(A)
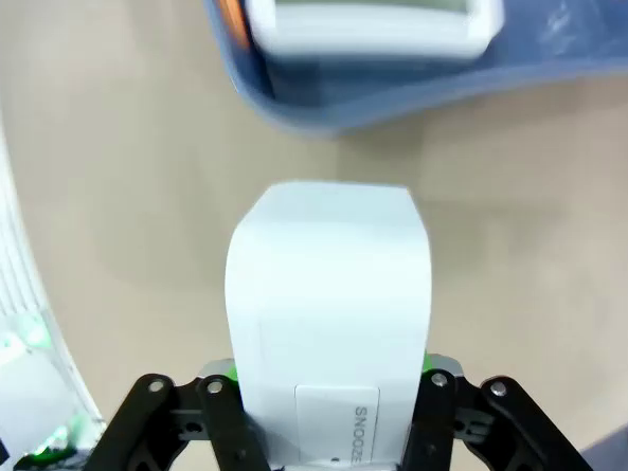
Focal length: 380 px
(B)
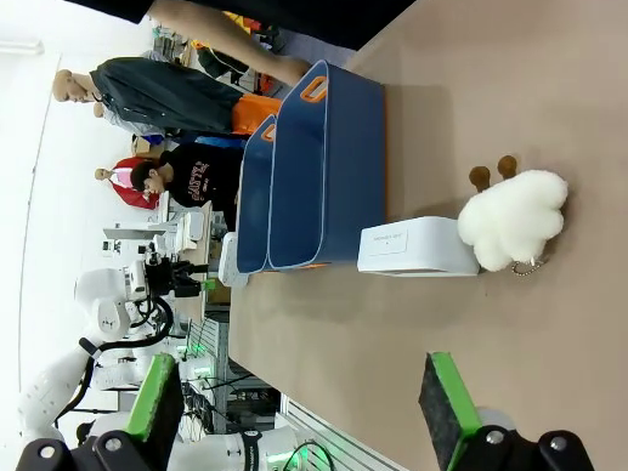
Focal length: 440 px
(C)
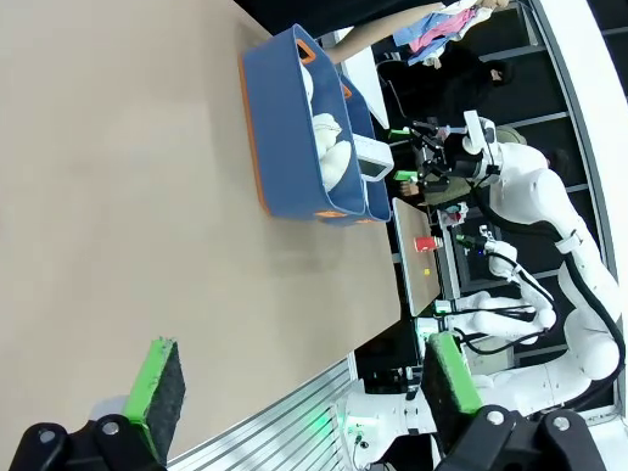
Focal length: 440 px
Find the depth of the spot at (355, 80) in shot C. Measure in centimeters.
139.9 cm.

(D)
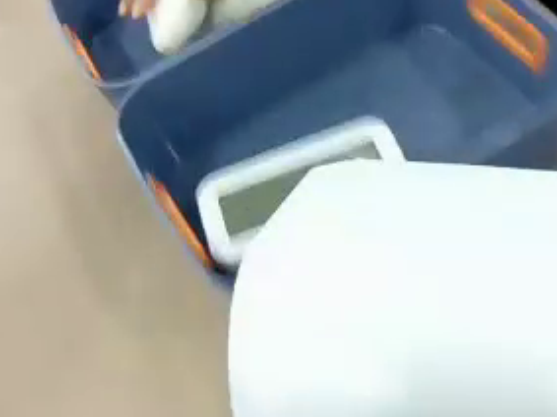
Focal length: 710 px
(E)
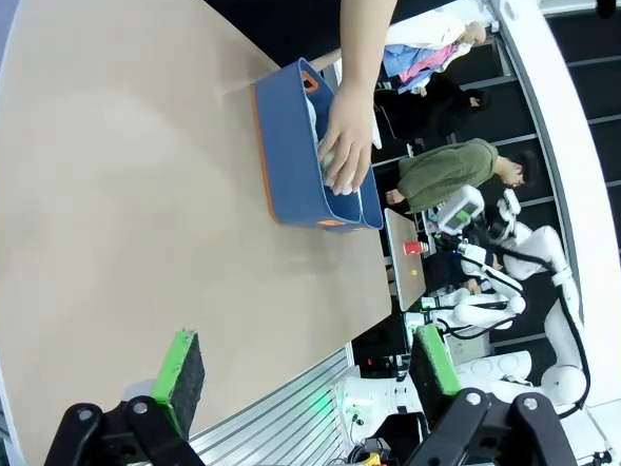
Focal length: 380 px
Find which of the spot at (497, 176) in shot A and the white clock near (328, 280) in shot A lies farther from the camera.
The spot at (497, 176) in shot A.

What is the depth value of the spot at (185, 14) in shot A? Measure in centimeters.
25.3 cm.

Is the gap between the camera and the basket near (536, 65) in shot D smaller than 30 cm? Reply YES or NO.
NO.

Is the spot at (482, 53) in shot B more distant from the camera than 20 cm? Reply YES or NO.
YES.

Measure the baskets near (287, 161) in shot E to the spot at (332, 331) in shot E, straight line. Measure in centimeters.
38.1 cm.

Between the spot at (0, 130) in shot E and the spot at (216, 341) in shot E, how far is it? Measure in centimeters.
33.8 cm.

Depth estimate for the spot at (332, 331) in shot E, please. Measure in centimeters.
78.2 cm.

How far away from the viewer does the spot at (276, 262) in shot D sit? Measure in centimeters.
8.8 cm.

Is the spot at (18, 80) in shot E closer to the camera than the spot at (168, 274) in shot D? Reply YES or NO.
YES.

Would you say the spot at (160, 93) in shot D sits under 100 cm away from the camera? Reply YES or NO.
YES.

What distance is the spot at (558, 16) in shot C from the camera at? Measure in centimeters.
382.4 cm.

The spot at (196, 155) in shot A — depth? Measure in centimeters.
27.4 cm.

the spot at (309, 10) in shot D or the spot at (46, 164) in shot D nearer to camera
The spot at (309, 10) in shot D.

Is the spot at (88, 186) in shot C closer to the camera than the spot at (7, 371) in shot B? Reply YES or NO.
YES.

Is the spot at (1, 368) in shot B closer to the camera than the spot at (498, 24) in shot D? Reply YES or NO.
NO.

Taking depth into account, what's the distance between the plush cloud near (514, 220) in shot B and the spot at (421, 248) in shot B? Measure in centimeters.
8.8 cm.

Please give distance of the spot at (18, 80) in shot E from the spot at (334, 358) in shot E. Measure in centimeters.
105.7 cm.

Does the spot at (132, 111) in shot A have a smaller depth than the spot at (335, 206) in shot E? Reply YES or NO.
YES.

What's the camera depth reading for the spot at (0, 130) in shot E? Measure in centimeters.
22.2 cm.

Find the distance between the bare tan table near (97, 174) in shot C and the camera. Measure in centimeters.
35.3 cm.

